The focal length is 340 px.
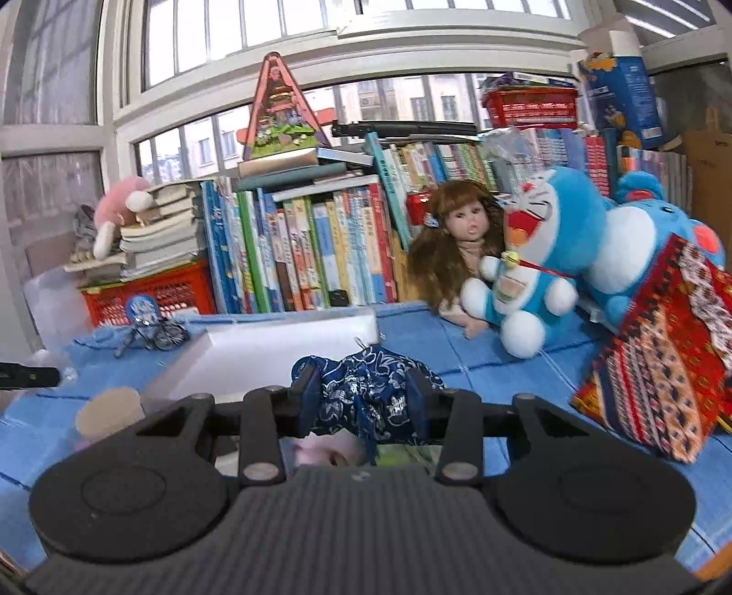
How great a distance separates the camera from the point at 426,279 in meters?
0.563

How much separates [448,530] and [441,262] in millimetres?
514

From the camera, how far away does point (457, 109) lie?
80.2 centimetres

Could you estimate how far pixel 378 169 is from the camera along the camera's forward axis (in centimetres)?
61.6

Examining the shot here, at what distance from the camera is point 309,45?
25.60 inches

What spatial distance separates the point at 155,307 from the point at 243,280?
21.8cm

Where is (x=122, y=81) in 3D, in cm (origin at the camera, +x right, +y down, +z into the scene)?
(-72.2, -63.3, 68.9)

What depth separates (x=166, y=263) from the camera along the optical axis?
591 millimetres

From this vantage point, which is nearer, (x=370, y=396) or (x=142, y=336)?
(x=370, y=396)

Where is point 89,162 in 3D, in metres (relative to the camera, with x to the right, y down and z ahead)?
(-0.770, -0.364, 0.683)

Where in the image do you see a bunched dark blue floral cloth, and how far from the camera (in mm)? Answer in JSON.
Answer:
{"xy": [370, 380], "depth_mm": 130}

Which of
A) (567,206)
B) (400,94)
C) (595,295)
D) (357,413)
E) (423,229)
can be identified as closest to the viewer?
(357,413)

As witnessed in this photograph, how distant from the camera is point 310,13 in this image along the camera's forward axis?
73.1cm

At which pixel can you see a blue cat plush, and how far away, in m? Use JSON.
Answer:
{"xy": [540, 274], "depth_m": 0.375}

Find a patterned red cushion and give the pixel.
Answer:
(663, 348)

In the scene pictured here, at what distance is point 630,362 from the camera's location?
0.254 m

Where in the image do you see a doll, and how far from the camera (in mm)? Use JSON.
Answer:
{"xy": [457, 256], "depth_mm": 524}

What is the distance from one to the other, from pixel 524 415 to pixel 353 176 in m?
0.594

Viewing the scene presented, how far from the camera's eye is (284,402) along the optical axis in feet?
0.310

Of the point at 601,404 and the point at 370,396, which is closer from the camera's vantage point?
the point at 370,396

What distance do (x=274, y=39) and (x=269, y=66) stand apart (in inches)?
11.24
